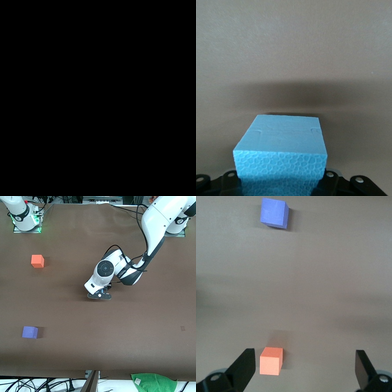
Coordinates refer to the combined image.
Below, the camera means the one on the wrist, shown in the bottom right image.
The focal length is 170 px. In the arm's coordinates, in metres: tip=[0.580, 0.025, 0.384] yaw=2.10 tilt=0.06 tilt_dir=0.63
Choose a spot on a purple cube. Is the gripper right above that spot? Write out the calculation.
Purple cube: pixel (273, 212)
Spot straight below the gripper: (312, 287)
Offset right in the image ≈ -0.095 m
Offset up in the image ≈ 0.210 m
Image right, in the arm's axes = (cos(yaw), sin(yaw)) = (cos(2.10), sin(2.10)) = (-0.505, 0.863)
Image up, in the arm's axes = (-sin(yaw), cos(yaw)) = (-0.863, -0.505)
Move = offset right × image right + offset up × image up = -0.095 × (-0.505, 0.863) + 0.210 × (-0.863, -0.505) = (-0.133, -0.188) m
Target = tip + move = (0.580, 0.025) + (-0.133, -0.188) = (0.447, -0.163) m
Length of the move = √((-0.133)² + (-0.188)²) = 0.230 m
Lined up (within 0.02 m)? 0.230 ≥ 0.02, so no
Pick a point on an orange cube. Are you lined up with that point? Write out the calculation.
Orange cube: pixel (271, 361)
Spot straight below the gripper: (312, 287)
Offset right in the image ≈ -0.135 m
Offset up in the image ≈ -0.225 m
Image right, in the arm's axes = (cos(yaw), sin(yaw)) = (cos(2.10), sin(2.10)) = (-0.505, 0.863)
Image up, in the arm's axes = (-sin(yaw), cos(yaw)) = (-0.863, -0.505)
Move = offset right × image right + offset up × image up = -0.135 × (-0.505, 0.863) + (-0.225) × (-0.863, -0.505) = (0.262, -0.003) m
Target = tip + move = (0.580, 0.025) + (0.262, -0.003) = (0.842, 0.022) m
Length of the move = √(0.262² + (-0.003)²) = 0.262 m
Lined up (within 0.02 m)? 0.262 ≥ 0.02, so no
